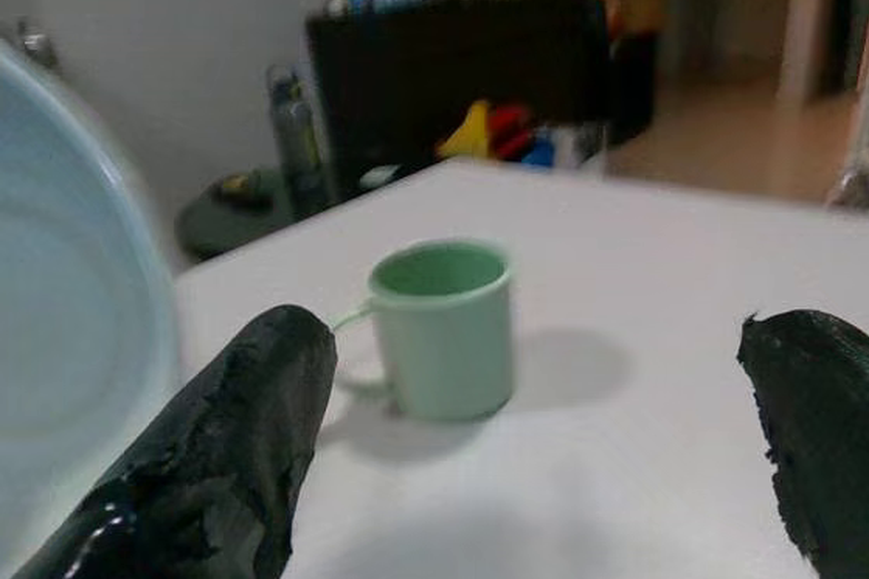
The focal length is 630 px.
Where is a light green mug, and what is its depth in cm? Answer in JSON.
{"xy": [444, 326], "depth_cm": 32.7}
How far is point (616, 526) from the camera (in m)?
0.28
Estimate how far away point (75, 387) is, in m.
0.16
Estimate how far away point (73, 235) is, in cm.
15.6
